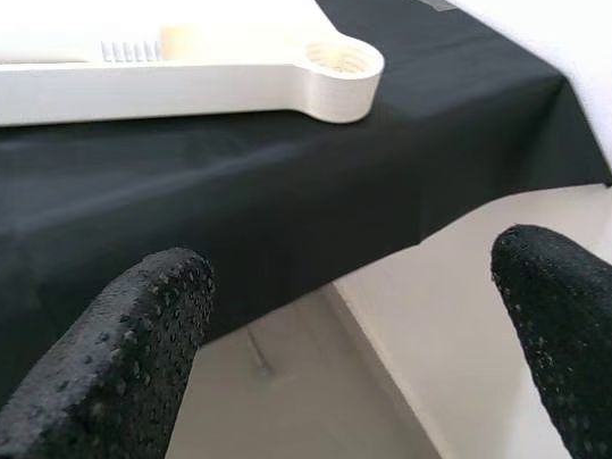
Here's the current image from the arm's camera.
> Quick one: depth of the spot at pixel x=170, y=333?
7.9 centimeters
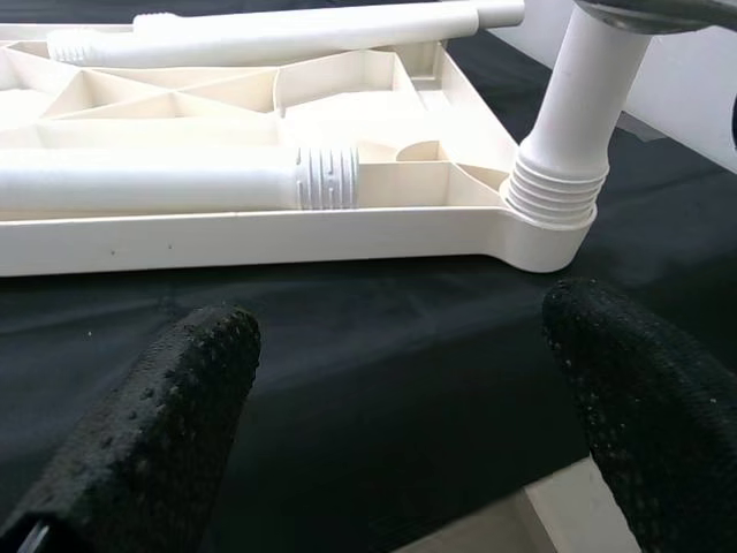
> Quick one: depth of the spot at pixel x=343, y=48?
40.9 centimeters
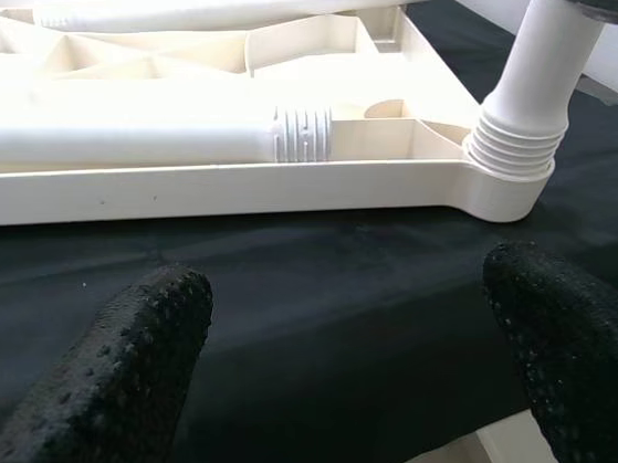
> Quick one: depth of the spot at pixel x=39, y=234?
24.1 centimeters
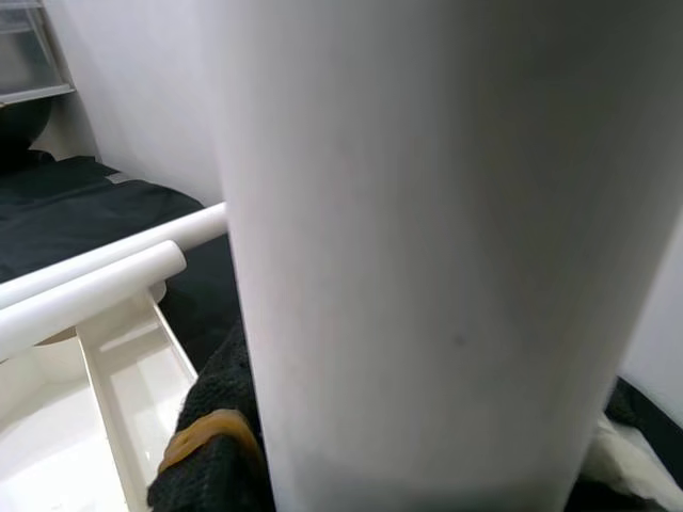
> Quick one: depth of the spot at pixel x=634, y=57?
3.7 centimeters
